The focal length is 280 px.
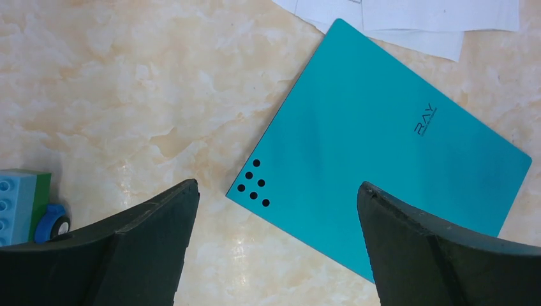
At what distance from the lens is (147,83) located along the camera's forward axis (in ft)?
0.947

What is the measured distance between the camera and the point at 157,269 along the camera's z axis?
10.1 centimetres

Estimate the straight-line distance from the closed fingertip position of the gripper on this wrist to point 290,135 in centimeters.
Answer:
15.3

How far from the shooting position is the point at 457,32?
0.334 m

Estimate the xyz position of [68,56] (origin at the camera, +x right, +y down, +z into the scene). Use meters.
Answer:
(-0.211, -0.099, 0.278)

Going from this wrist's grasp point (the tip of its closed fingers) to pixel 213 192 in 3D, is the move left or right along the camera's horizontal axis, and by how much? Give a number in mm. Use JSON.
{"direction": "left", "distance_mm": 67}

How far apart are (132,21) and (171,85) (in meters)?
0.076

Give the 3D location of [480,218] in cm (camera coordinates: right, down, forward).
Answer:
(25.1, 8.1, 33.3)

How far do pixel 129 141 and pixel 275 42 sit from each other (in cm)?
19.1

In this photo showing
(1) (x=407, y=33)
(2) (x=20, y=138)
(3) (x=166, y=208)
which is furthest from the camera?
(1) (x=407, y=33)

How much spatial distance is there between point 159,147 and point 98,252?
23.8cm

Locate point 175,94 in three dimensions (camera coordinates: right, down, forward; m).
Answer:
(-0.106, -0.063, 0.292)

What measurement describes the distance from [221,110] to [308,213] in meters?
0.145

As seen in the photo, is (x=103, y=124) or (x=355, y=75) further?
(x=355, y=75)

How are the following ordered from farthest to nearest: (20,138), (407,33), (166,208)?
(407,33) > (20,138) > (166,208)

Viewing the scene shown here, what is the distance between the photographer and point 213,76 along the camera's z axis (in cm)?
29.7

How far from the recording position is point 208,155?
0.976ft

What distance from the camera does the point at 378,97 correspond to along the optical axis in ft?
1.037

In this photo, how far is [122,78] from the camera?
285 millimetres

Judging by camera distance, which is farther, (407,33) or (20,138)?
(407,33)

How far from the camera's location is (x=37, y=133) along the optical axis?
0.903 feet

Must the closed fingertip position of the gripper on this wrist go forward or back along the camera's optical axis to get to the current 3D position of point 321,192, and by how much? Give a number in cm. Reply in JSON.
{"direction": "forward", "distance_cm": 15.0}

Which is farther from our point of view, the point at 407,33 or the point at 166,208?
the point at 407,33

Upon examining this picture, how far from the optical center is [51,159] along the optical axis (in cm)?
27.7

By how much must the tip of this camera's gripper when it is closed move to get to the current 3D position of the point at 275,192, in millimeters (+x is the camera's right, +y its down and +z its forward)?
(1, 22, 141)

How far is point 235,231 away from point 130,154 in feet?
0.451

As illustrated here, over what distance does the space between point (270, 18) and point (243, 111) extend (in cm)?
10.9
